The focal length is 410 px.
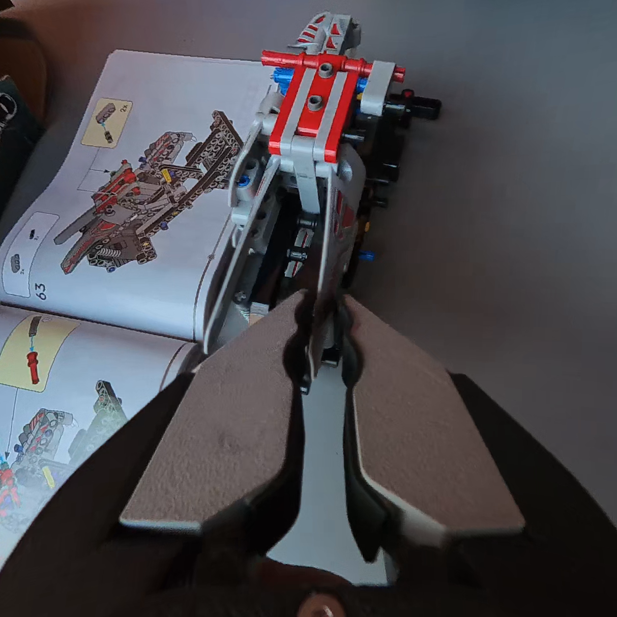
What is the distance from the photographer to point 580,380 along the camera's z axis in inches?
7.58

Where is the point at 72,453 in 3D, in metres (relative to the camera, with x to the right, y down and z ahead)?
(-0.114, 0.073, 0.201)

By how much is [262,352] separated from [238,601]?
5.8 cm

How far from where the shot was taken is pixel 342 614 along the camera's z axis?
0.158ft

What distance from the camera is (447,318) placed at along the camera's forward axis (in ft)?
0.694

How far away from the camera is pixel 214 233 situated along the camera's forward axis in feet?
0.782

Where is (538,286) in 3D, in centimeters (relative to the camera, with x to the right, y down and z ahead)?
(12.2, -1.0, 21.1)

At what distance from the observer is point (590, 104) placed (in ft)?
0.797

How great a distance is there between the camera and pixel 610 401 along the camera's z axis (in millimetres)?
187

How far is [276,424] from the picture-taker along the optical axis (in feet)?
0.265

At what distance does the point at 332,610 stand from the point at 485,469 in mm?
37

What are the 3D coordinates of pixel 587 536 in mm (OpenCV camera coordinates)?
(43, 35, 58)

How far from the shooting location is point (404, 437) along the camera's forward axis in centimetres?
7.7

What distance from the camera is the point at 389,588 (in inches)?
1.99
